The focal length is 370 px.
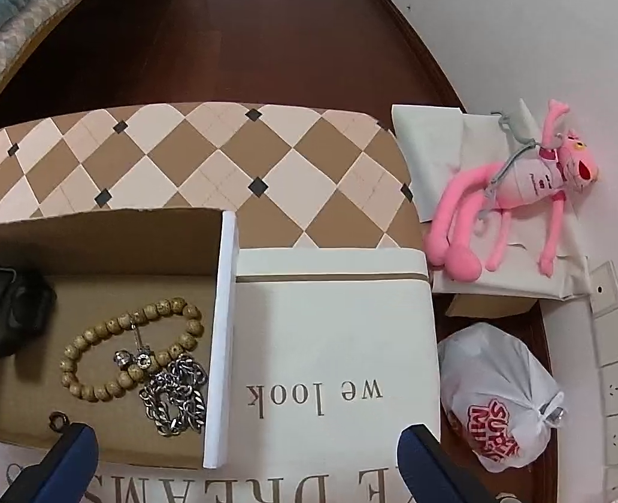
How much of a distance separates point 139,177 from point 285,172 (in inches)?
4.49

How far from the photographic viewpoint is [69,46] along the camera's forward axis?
113.7cm

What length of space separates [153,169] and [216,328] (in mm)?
180

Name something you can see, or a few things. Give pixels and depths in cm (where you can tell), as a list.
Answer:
- wooden bead bracelet (129, 349)
- white divider wall (223, 334): 14.5 cm
- silver chain (178, 394)
- black watch (8, 319): 16.0 cm

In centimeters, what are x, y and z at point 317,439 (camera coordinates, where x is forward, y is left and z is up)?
(19.2, -0.7, -10.6)

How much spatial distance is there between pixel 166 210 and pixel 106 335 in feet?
0.303

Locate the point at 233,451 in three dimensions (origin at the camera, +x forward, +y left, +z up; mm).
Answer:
(181, 40, -111)

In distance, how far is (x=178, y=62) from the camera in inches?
42.73

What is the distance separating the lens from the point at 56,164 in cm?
26.5

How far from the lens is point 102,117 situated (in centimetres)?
29.7

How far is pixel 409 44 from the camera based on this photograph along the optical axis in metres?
1.316

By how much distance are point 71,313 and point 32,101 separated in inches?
48.54

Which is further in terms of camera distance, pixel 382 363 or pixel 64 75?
pixel 64 75

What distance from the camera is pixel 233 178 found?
0.274 m

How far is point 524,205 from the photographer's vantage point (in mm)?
653

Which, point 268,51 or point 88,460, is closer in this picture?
point 88,460

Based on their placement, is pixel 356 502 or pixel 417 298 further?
pixel 417 298

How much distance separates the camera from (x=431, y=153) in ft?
2.238
